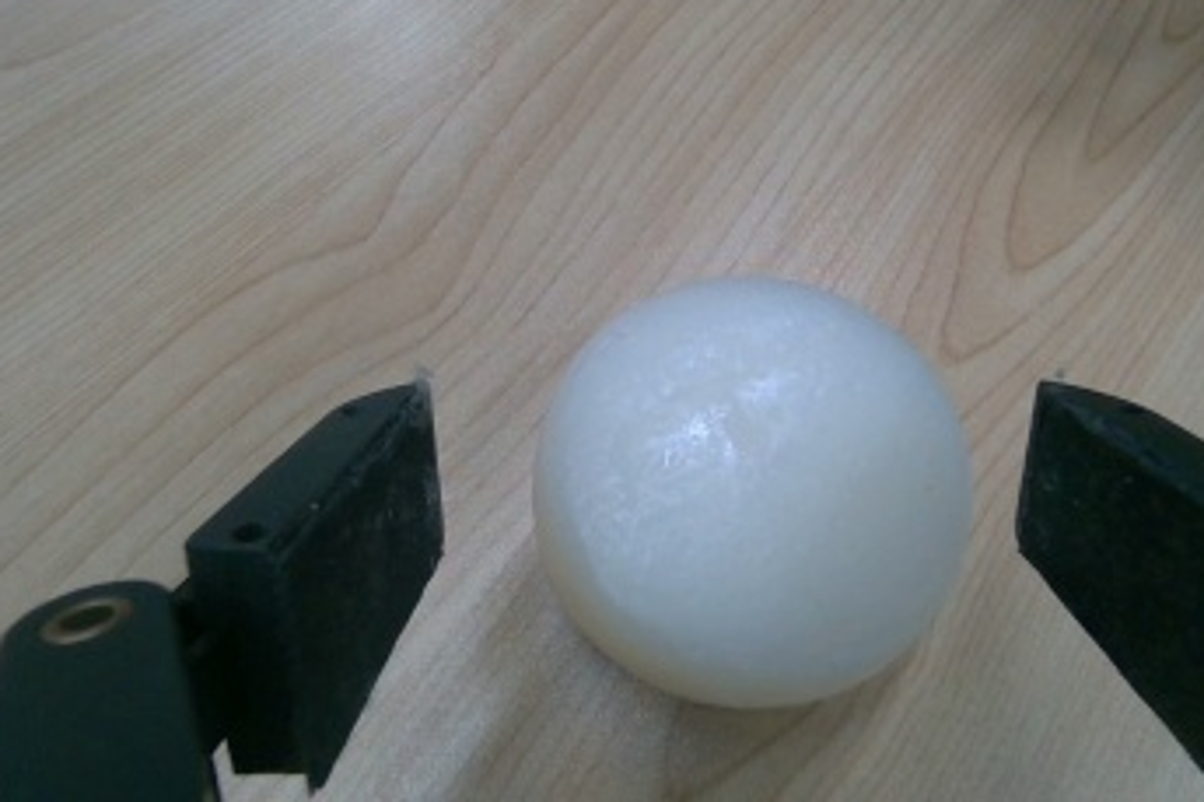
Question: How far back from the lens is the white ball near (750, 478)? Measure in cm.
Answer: 10.5cm

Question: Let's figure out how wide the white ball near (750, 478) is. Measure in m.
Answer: 0.062m

